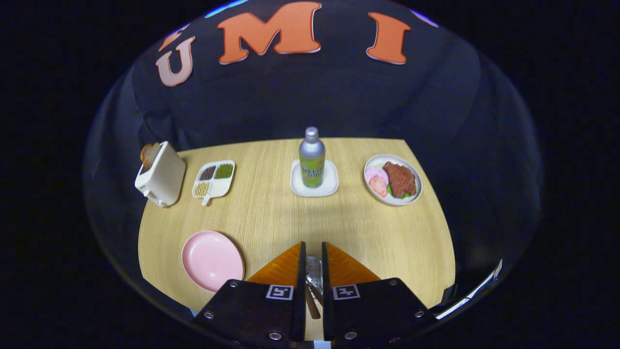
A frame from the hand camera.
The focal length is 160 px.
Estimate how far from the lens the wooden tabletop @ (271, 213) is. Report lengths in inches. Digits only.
15.7

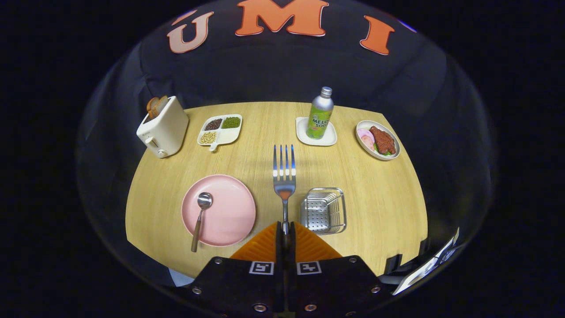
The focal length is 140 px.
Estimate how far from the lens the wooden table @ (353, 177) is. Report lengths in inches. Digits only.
15.2

